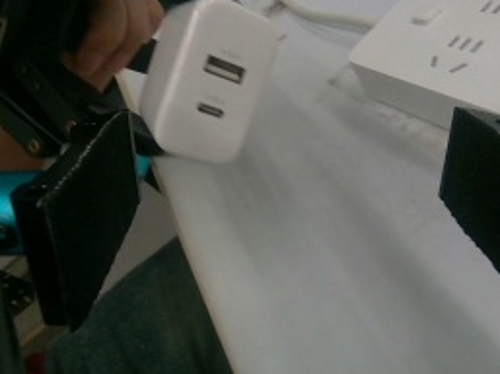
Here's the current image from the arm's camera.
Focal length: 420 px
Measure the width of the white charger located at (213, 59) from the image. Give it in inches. 1.7 inches
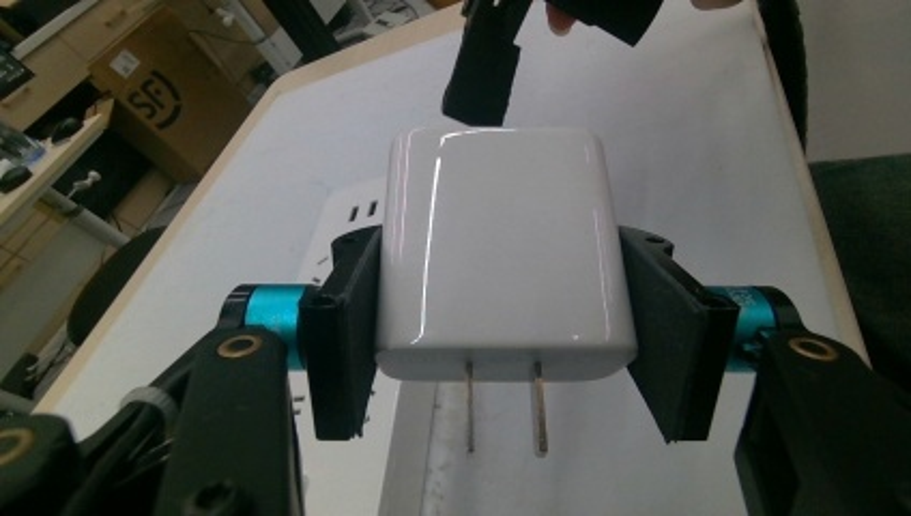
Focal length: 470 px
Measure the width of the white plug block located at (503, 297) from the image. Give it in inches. 1.9 inches
